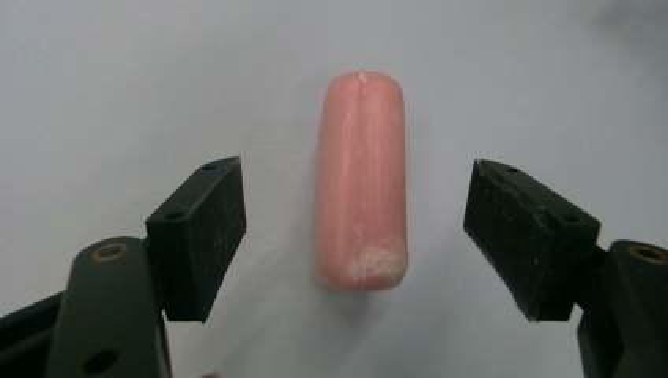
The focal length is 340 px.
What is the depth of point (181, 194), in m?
0.084
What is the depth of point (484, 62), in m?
0.195
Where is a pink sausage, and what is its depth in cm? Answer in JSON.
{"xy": [359, 227], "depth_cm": 10.8}
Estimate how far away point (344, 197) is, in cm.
11.2
